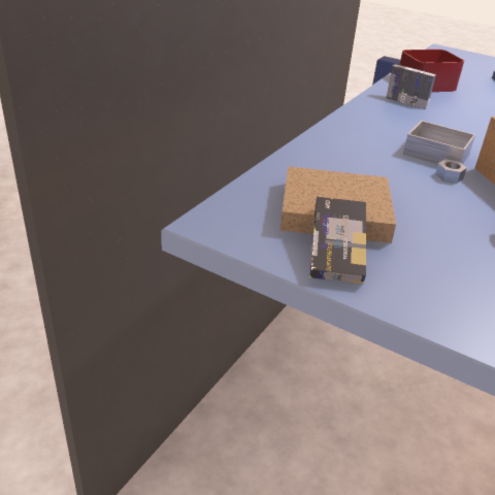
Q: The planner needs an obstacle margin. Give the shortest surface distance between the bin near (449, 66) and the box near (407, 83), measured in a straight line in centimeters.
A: 6.0
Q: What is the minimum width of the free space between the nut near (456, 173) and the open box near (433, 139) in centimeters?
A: 0.9
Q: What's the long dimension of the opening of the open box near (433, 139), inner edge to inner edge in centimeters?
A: 7.5
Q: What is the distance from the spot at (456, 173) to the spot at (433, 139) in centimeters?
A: 11.9
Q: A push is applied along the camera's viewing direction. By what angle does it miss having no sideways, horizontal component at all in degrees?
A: 55
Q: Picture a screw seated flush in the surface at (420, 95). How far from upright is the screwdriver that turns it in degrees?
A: 90
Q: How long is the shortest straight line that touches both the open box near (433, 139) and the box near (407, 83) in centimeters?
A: 13.7
